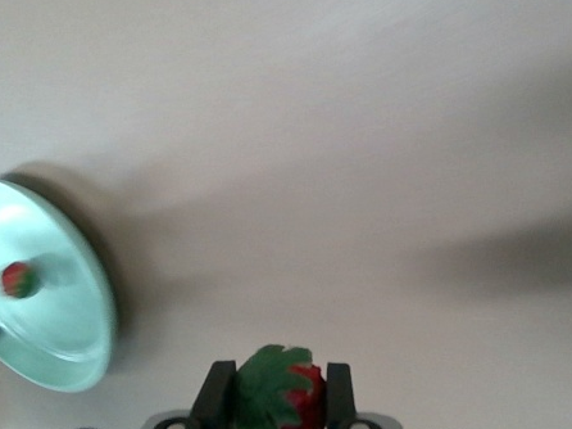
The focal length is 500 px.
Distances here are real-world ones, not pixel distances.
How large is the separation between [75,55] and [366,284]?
245mm

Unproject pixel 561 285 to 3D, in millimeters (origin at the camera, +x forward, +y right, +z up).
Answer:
(245, 141, -36)

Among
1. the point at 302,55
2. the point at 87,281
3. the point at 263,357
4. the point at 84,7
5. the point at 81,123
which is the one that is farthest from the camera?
the point at 87,281

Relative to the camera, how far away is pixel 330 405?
0.132 m

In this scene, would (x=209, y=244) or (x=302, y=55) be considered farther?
(x=209, y=244)

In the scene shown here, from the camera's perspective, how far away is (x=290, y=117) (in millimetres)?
282

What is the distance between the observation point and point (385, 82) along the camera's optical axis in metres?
0.251

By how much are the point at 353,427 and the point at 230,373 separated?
4.8 cm

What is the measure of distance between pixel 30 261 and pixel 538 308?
1.300 ft

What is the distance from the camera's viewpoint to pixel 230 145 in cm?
30.7

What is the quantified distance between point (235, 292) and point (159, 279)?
67mm

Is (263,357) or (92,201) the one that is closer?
(263,357)

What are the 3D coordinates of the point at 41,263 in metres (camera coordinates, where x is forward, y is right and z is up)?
(0.431, -0.206, -0.042)

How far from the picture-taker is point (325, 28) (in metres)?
0.256

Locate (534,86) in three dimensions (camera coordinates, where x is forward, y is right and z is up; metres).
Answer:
(0.220, 0.114, 0.059)

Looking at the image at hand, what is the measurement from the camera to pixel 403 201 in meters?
0.268

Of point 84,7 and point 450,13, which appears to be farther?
point 84,7

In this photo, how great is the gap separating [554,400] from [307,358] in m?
0.194

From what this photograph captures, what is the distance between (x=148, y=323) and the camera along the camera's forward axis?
402mm

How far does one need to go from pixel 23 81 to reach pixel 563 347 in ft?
1.299

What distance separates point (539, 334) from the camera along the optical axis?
259 mm

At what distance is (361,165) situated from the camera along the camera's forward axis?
273 mm

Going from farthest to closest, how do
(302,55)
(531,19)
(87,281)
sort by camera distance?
(87,281) → (302,55) → (531,19)
